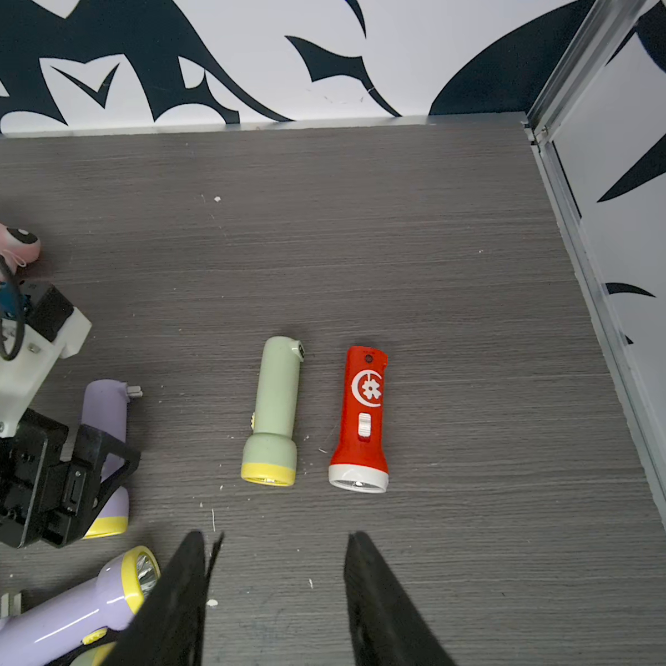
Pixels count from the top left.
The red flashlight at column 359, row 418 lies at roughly 31 centimetres from the camera.
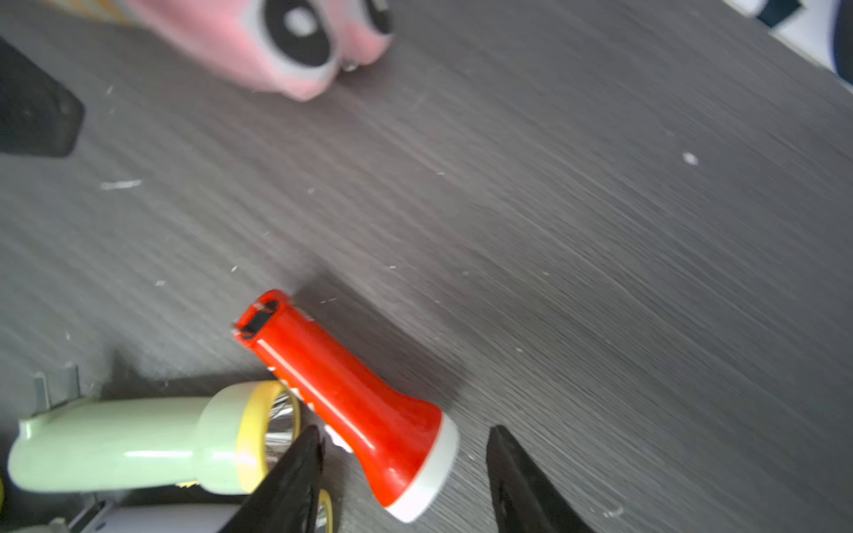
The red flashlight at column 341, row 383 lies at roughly 13 centimetres from the camera.
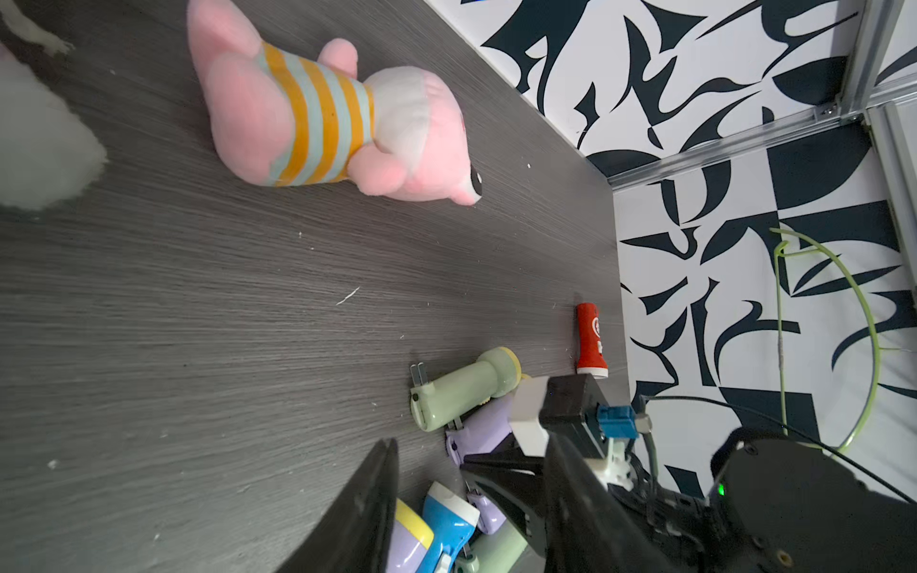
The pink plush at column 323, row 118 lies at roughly 19 centimetres from the camera.
